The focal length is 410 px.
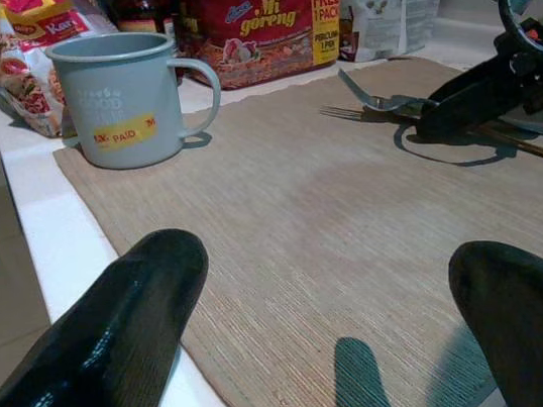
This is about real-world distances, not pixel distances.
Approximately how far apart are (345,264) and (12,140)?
1.035ft

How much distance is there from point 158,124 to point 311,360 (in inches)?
8.06

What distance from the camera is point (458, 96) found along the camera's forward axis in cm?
29.5

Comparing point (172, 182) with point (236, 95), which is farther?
point (236, 95)

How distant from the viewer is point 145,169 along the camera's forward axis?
1.003ft

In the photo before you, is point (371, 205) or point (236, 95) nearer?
point (371, 205)

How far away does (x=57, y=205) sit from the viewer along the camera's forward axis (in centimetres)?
27.2

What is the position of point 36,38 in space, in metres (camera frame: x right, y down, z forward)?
(-0.191, -0.134, 0.346)

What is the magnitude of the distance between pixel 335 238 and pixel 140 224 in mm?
115

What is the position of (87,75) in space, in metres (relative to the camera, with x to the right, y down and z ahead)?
(-0.116, -0.081, 0.266)

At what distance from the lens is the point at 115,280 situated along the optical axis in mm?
75

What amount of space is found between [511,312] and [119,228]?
0.706 ft

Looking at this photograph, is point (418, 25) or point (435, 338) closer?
point (435, 338)

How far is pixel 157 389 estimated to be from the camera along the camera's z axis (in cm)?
7.9

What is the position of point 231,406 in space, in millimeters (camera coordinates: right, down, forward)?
(-15, 74, 148)

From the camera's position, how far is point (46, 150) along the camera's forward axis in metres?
0.343

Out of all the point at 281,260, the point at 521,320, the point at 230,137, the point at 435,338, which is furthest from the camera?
the point at 230,137

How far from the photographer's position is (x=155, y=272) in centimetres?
7.9

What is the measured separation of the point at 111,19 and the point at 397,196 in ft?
1.186

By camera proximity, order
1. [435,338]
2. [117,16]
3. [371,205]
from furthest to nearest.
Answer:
1. [117,16]
2. [371,205]
3. [435,338]

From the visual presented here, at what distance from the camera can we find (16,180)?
1.001 feet

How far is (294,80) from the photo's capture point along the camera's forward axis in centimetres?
47.9

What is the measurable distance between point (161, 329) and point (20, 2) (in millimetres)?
341
